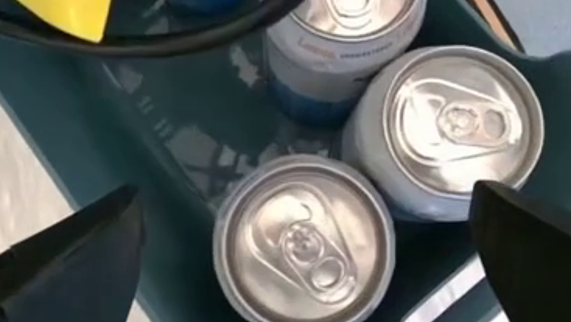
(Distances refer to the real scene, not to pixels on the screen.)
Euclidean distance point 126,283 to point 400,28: 13.9 centimeters
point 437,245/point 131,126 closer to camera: point 437,245
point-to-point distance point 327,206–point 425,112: 4.8 centimeters
